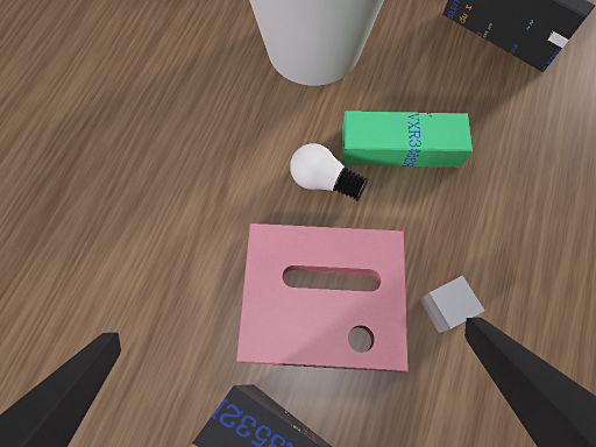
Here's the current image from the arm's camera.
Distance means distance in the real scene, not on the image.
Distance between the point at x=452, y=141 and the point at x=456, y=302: 84 millimeters
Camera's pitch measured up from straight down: 20 degrees
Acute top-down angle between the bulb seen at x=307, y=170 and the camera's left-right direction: 28 degrees
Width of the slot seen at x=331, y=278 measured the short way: 11 millimeters
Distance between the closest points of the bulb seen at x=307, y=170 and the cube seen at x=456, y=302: 58 millimeters
